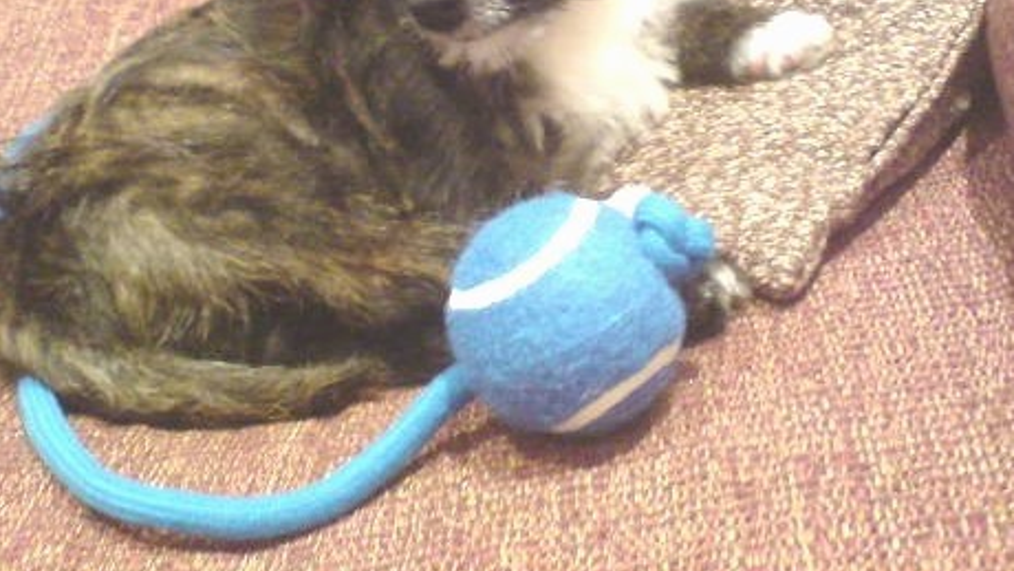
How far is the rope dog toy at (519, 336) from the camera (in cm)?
55.1
